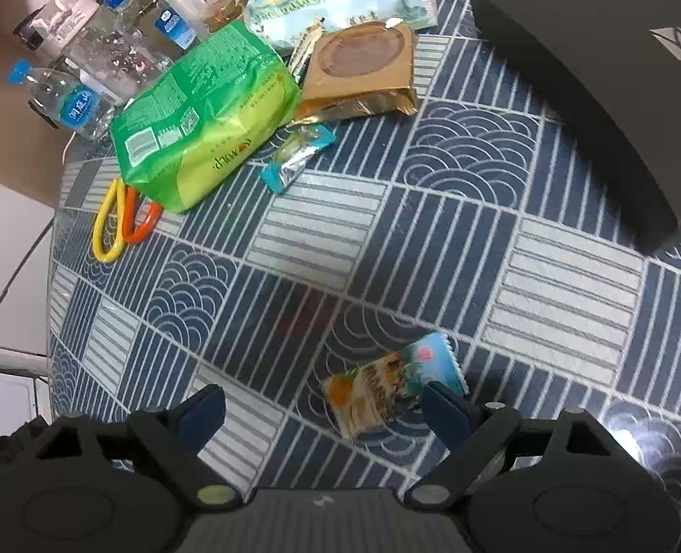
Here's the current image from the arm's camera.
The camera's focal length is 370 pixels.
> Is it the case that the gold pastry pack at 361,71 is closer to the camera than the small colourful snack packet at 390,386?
no
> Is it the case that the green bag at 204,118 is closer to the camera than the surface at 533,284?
no
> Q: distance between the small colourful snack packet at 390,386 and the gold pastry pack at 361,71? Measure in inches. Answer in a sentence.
The straight-line distance between the small colourful snack packet at 390,386 and the gold pastry pack at 361,71 is 7.2 inches.
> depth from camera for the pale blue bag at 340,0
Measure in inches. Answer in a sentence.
Along the camera's viewing axis, the pale blue bag at 340,0 is 8.7 inches out.
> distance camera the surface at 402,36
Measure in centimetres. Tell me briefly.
The surface at 402,36 is at a depth of 19.8 centimetres.
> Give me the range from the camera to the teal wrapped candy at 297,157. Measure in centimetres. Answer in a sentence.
The teal wrapped candy at 297,157 lies at roughly 22.3 centimetres from the camera.
